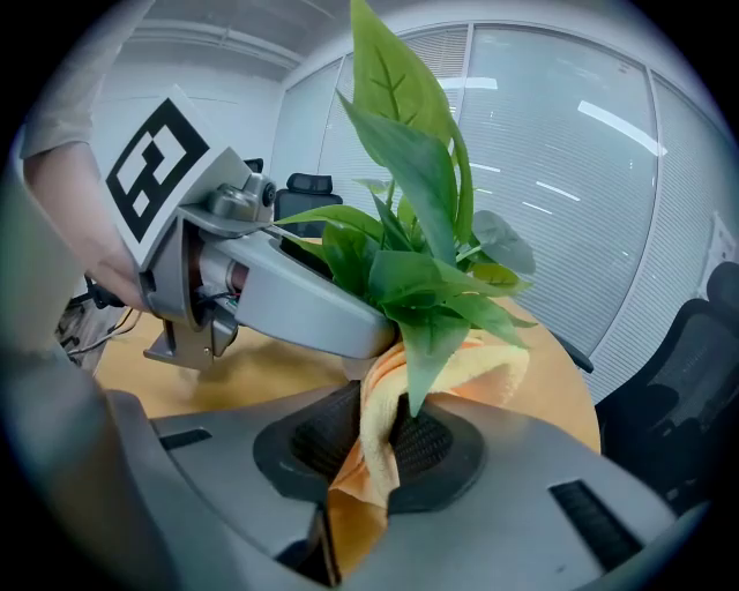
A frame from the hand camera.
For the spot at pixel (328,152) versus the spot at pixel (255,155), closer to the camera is the spot at pixel (328,152).
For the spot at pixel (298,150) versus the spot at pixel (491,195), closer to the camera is the spot at pixel (491,195).
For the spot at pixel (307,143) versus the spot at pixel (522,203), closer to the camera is the spot at pixel (522,203).
